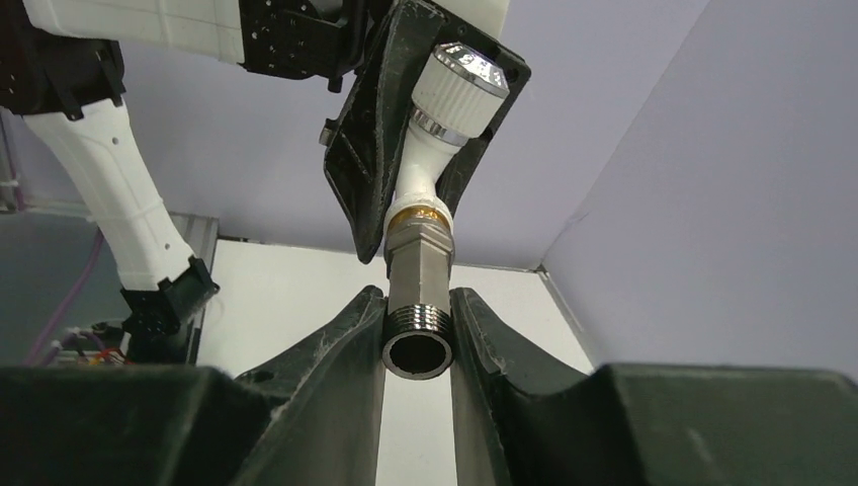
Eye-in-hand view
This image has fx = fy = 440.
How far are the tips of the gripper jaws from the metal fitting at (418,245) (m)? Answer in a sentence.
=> The distance from the fingertips to the metal fitting at (418,245) is 0.017 m.
